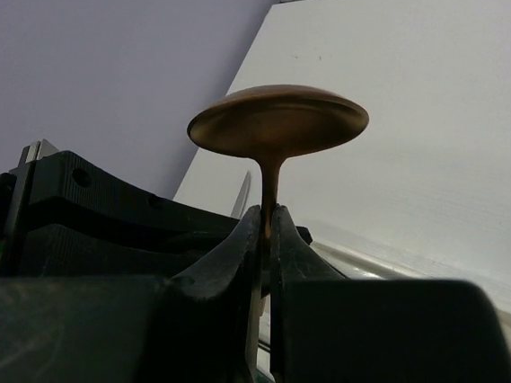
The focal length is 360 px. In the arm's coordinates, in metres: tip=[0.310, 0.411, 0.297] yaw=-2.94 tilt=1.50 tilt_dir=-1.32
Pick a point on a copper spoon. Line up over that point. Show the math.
Copper spoon: at (271, 124)
Where the gripper would land: (429, 323)
Offset right in the image ≈ 0.026 m (measured in the arm's xy plane; from this camera angle, the point appears left of the landing spot)
Offset up in the image ≈ 0.011 m
Image right, in the arm's axes = (cos(yaw), sin(yaw)) = (cos(-2.94), sin(-2.94)) = (-0.980, -0.200)
Image up, in the arm's axes = (-sin(yaw), cos(yaw)) = (0.200, -0.980)
Move = offset right · image right + offset up · image up = 0.026 · (-0.980, -0.200) + 0.011 · (0.200, -0.980) = (-0.023, -0.016) m
Goal = tip + move = (0.310, 0.411) + (-0.023, -0.016) = (0.287, 0.395) m
Length of the move = √((-0.023)² + (-0.016)²) = 0.028 m
Lined up before the move (within 0.02 m)? 0.028 ≥ 0.02, so no
